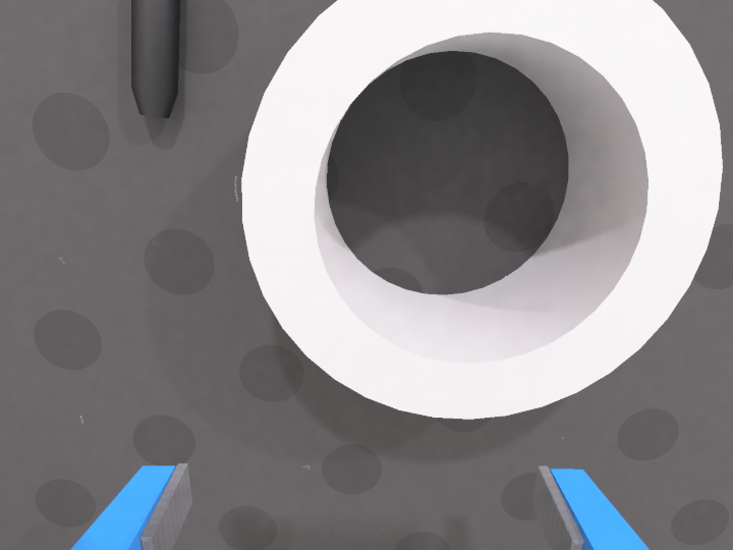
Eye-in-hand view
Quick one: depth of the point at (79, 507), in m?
0.205 m
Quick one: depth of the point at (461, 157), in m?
0.164 m
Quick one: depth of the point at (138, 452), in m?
0.197 m
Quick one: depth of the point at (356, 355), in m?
0.132 m
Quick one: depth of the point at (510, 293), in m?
0.165 m
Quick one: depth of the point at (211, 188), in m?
0.166 m
